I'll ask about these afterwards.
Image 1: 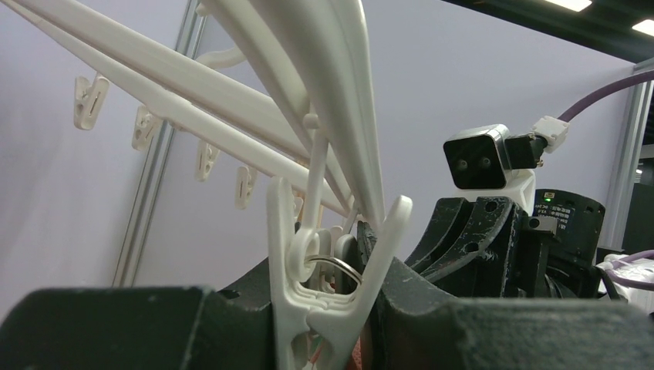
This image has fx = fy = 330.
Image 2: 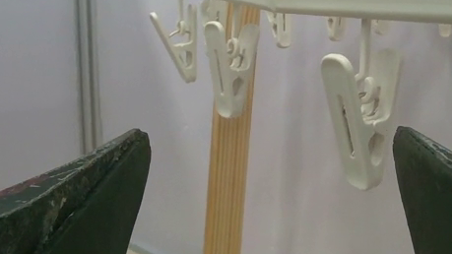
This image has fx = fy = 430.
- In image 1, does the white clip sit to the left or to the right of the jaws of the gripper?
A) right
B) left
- B
